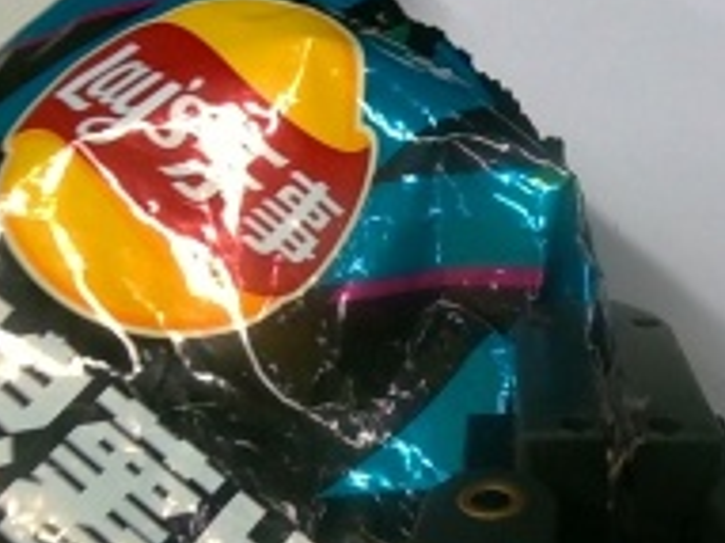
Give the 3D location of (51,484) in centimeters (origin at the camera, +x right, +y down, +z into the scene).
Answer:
(-4.1, 2.9, 11.7)

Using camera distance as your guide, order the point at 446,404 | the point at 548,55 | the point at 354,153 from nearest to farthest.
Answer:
the point at 446,404
the point at 354,153
the point at 548,55

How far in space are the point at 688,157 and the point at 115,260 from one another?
16.3 cm

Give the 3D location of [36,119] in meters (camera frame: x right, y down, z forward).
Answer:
(-0.046, -0.022, 0.131)

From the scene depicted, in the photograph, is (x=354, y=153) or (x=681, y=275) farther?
(x=681, y=275)

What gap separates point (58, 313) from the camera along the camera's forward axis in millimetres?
124

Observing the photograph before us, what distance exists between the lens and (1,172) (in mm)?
130

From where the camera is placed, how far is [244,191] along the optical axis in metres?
0.12

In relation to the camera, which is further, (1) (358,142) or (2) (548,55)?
(2) (548,55)

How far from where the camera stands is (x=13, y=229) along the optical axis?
0.417 ft

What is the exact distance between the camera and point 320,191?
0.12 metres

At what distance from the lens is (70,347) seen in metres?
0.12

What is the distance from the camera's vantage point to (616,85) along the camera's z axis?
24.4cm

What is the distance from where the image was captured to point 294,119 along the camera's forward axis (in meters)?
0.12

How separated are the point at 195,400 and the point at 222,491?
1.1cm

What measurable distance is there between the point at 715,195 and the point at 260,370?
0.529 ft

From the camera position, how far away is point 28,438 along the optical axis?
12.0 cm

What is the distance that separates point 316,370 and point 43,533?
4.3cm

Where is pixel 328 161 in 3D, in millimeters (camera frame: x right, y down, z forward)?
(-4, -15, 119)

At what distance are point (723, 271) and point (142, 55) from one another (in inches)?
5.71

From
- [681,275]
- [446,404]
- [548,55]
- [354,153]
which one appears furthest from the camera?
[548,55]

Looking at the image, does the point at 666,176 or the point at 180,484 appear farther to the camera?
the point at 666,176

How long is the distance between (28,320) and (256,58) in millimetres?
49
